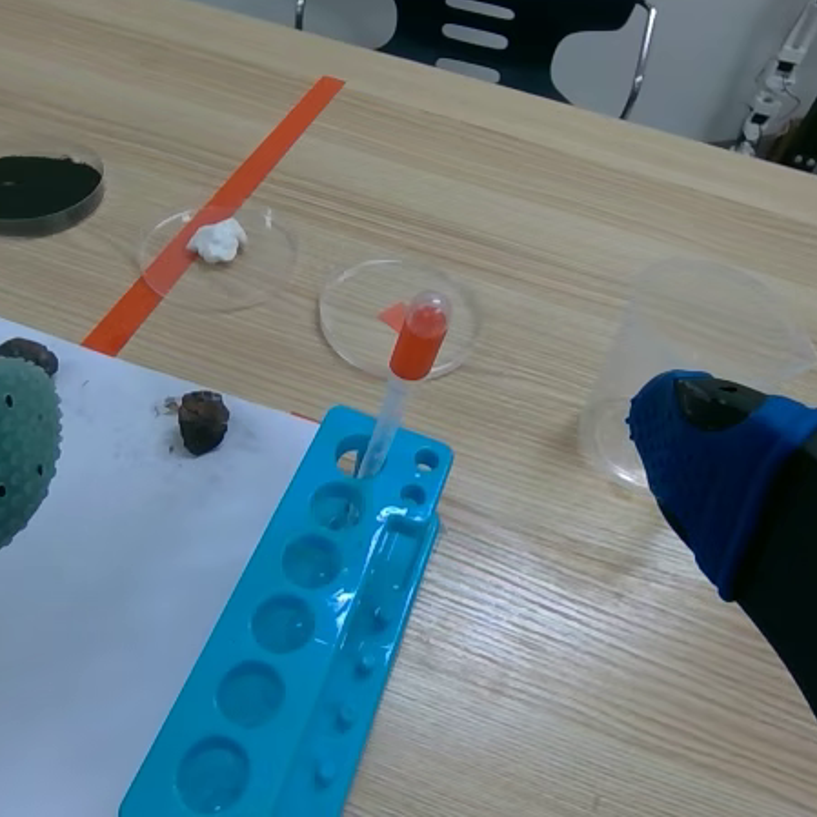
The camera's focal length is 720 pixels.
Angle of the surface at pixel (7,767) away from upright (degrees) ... 89
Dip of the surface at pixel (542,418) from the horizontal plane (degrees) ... 0
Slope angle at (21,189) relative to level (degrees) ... 3
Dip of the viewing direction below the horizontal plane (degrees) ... 53
